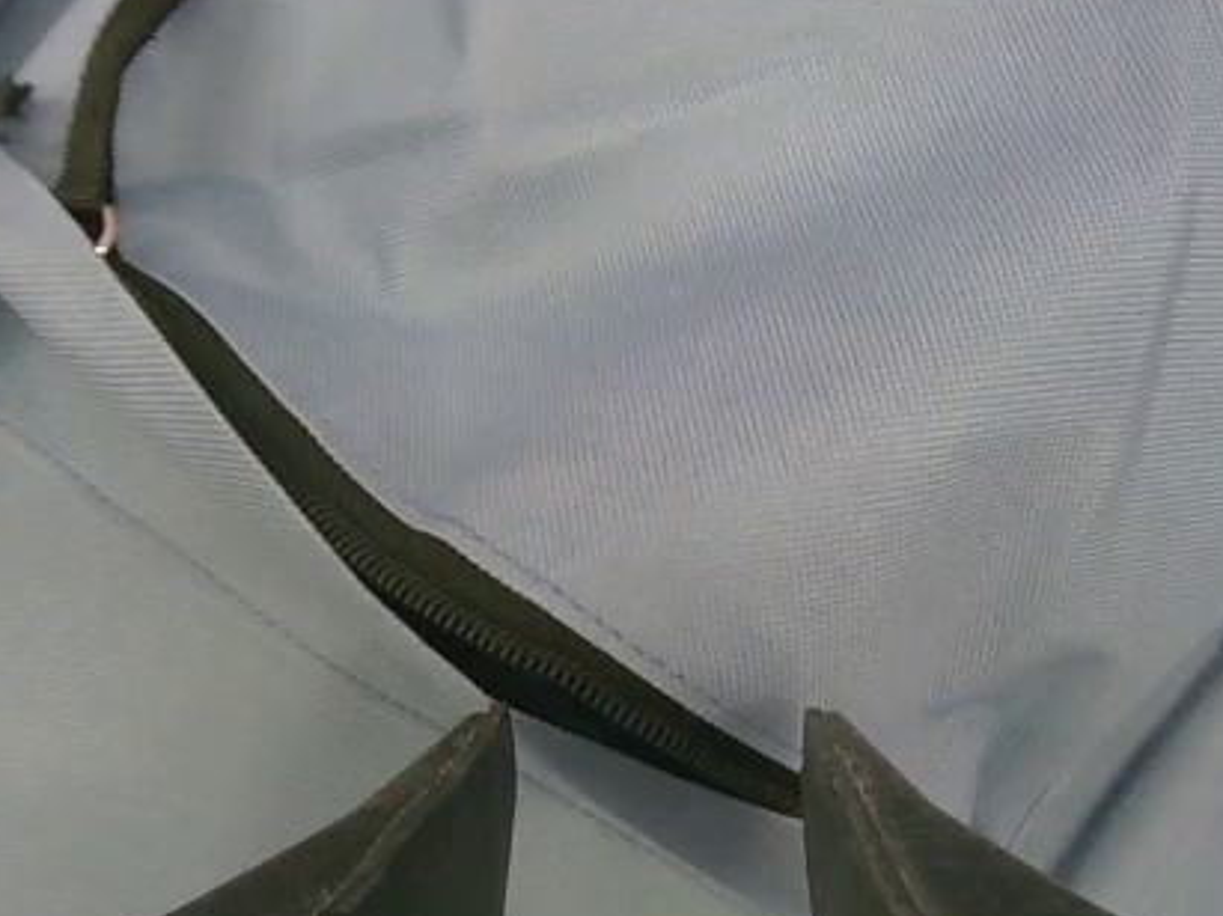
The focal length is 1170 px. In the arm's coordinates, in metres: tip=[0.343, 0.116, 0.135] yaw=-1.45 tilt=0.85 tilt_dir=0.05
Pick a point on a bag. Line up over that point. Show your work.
Bag: at (1025, 319)
Spot straight below the gripper: (653, 735)
Error right in the picture ≈ 0.054 m
Error up in the picture ≈ 0.056 m
Picture right, in the arm's axes = (cos(yaw), sin(yaw)) = (cos(-1.45), sin(-1.45)) = (0.121, -0.993)
Picture up, in the arm's axes = (-sin(yaw), cos(yaw)) = (0.993, 0.121)
Move = error right × picture right + error up × picture up = 0.054 × (0.121, -0.993) + 0.056 × (0.993, 0.121) = (0.062, -0.047) m
Goal = tip + move = (0.343, 0.116) + (0.062, -0.047) = (0.405, 0.069) m
Distance to move = √(0.062² + (-0.047)²) = 0.078 m
Already lined up (within 0.02 m)? 0.078 ≥ 0.02, so no
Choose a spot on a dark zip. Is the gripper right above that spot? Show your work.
Dark zip: at (483, 626)
Spot straight below the gripper: (653, 735)
Error right in the picture ≈ -0.022 m
Error up in the picture ≈ 0.015 m
Picture right, in the arm's axes = (cos(yaw), sin(yaw)) = (cos(-1.45), sin(-1.45)) = (0.121, -0.993)
Picture up, in the arm's axes = (-sin(yaw), cos(yaw)) = (0.993, 0.121)
Move = error right × picture right + error up × picture up = -0.022 × (0.121, -0.993) + 0.015 × (0.993, 0.121) = (0.012, 0.024) m
Goal = tip + move = (0.343, 0.116) + (0.012, 0.024) = (0.355, 0.140) m
Distance to move = √(0.012² + 0.024²) = 0.027 m
Lined up (within 0.02 m)? 0.027 ≥ 0.02, so no
